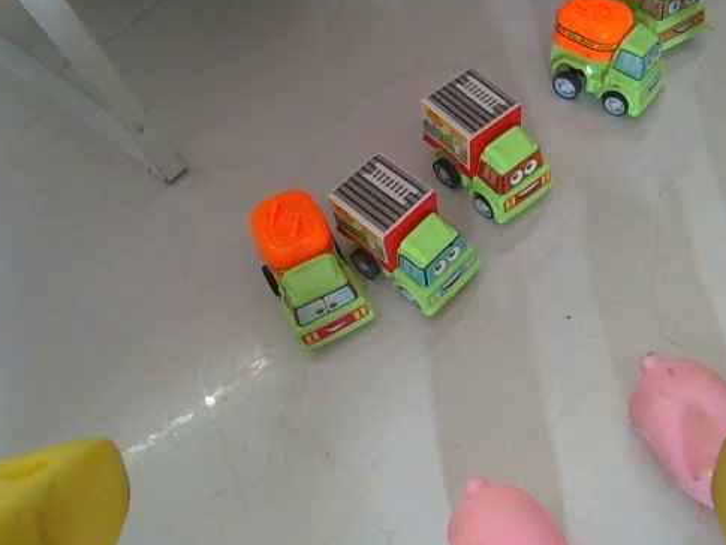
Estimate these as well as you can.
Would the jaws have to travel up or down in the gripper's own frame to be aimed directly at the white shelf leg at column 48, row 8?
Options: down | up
up
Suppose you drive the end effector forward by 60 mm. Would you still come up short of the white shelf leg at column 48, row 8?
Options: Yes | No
Yes
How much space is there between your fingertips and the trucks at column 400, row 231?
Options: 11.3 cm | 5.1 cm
11.3 cm
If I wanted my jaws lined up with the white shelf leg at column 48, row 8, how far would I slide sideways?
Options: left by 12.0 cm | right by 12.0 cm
left by 12.0 cm
